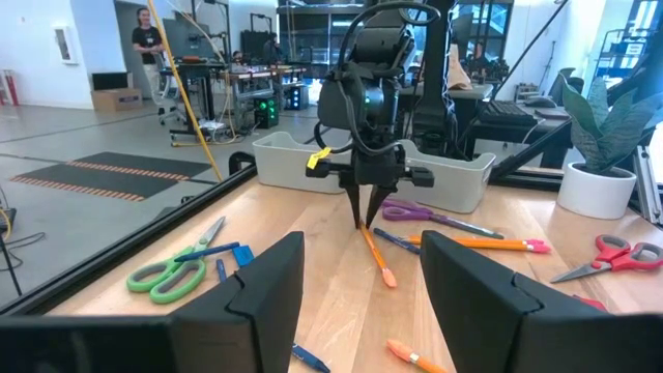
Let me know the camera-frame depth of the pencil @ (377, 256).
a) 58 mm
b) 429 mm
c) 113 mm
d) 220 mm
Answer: b)
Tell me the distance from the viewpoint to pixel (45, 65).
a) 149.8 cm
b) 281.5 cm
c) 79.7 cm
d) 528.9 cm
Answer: d)
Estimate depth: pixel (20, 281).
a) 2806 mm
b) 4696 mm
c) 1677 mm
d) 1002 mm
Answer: c)
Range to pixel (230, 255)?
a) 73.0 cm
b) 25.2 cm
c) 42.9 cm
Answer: c)
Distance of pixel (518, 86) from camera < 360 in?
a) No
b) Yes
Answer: b)
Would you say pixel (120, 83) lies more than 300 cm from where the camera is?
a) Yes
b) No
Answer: a)
